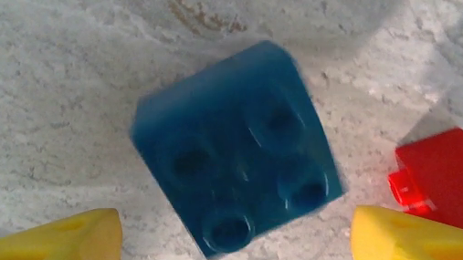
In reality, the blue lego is 3.9cm wide.
